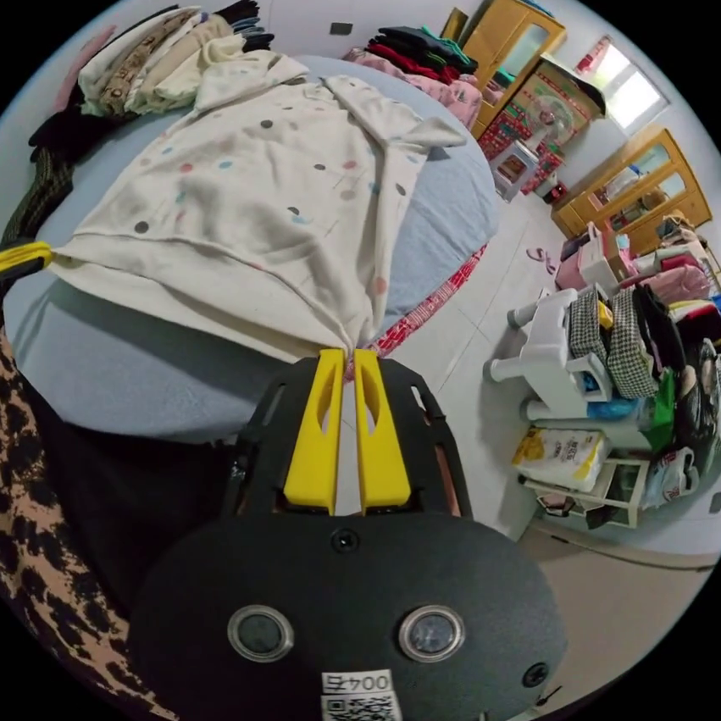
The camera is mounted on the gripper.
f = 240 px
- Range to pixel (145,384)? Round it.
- Roughly 20 centimetres from the viewpoint.
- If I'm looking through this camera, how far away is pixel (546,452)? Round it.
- It's roughly 110 centimetres from the lens.
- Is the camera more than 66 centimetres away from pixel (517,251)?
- yes
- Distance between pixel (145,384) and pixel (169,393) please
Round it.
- 3 centimetres or so.
